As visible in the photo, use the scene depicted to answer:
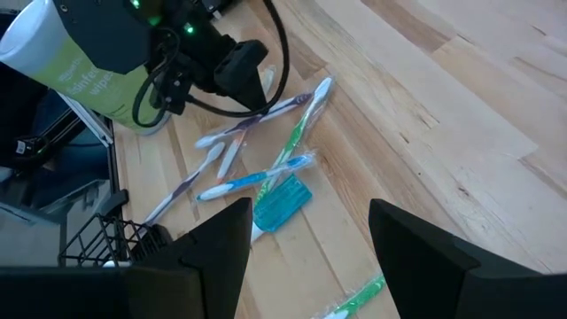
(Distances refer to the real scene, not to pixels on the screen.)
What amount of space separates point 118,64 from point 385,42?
1.007 ft

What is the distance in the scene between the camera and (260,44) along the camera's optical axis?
27.6cm

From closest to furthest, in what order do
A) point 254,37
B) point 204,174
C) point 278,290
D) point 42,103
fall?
point 278,290, point 204,174, point 254,37, point 42,103

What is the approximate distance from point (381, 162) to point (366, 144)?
2.8cm

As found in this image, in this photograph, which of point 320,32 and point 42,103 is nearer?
point 320,32

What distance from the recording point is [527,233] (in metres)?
0.236

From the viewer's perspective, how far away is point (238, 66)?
0.272 meters

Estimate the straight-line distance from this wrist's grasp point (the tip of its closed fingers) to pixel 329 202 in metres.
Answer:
0.219

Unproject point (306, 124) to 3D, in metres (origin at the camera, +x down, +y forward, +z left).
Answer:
(-0.047, 0.374, -0.030)

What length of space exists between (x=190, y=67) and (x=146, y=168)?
0.249 meters

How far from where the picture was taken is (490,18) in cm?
31.8

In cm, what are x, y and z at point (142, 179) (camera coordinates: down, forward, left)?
(3.2, 48.2, 23.8)

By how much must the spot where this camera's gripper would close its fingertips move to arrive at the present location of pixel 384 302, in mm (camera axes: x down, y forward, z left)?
(112, 153, -81)

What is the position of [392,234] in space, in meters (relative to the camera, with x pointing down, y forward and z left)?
(0.022, 0.086, -0.032)

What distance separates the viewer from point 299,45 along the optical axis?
17.14 inches

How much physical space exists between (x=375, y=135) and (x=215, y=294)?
0.958 ft

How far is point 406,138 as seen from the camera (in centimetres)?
31.0

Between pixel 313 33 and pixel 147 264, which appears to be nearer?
pixel 147 264

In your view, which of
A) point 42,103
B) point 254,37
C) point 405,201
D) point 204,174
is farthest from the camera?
point 42,103

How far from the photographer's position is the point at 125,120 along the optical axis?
1.558 feet

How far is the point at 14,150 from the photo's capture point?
24.94 inches

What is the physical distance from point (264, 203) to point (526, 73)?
0.300 meters

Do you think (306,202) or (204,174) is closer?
(306,202)

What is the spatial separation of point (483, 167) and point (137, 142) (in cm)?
52.7

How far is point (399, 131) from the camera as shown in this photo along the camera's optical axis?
1.039 ft

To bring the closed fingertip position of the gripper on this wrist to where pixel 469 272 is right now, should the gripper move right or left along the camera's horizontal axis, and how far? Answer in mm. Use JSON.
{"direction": "right", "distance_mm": 27}

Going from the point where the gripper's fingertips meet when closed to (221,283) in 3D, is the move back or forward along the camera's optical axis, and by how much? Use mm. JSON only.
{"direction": "back", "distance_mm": 37}
